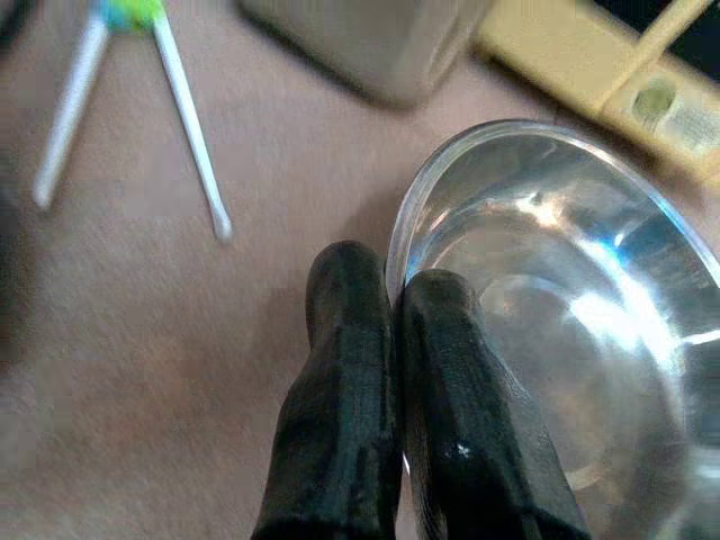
**Question:** Compute the depth of the point at [649, 495] in camera coordinates. (in mm)
**Answer:** 157

**Question:** Which has the lower depth value, the point at [624, 245] or the point at [16, 469]?
**Answer:** point at [16, 469]

**Question:** I'd like the distance from the camera to the point at [169, 147]. (in mm)
**Answer:** 165

**Question:** please estimate depth for the point at [245, 403]
(in mm)
**Answer:** 127

